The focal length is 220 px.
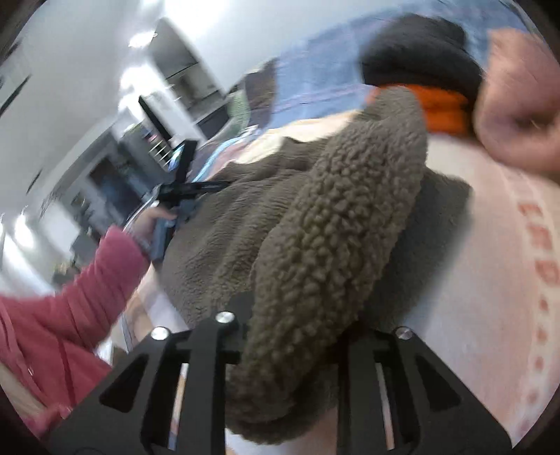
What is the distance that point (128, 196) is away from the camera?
365.5 centimetres

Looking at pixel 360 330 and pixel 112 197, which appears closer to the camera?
pixel 360 330

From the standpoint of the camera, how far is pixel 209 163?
0.990 m

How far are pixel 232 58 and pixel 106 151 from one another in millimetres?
3581

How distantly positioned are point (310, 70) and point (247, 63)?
2.372ft

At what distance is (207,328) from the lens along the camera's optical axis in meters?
0.073

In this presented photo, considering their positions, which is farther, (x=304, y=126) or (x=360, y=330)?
(x=304, y=126)

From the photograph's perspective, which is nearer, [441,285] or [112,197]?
[441,285]

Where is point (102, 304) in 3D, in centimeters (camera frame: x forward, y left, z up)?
(26.1, 31.0, -14.1)

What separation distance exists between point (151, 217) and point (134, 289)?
0.459 feet

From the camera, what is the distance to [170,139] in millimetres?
3139

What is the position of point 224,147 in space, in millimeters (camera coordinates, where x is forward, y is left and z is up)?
(1019, 271, 389)

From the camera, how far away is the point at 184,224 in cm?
34.6

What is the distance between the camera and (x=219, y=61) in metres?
1.469

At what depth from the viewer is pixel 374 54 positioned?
0.242 meters

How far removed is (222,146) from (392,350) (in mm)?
1141

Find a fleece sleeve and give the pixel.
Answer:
(350, 217)

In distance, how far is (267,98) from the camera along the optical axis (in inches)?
49.11
